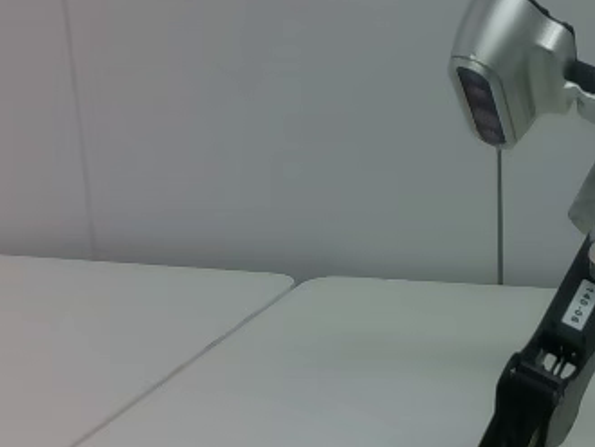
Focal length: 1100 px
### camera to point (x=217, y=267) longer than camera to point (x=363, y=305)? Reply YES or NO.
YES

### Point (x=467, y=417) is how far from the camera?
62.6cm from the camera.

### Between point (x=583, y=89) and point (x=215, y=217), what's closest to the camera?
Point (x=583, y=89) is closer.

